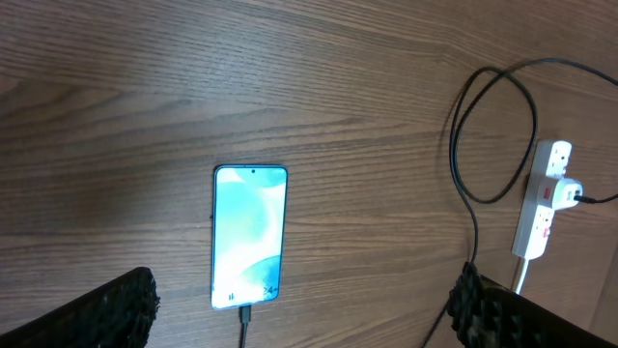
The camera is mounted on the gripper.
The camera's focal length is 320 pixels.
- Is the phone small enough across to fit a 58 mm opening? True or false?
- False.
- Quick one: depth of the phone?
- 319 mm.
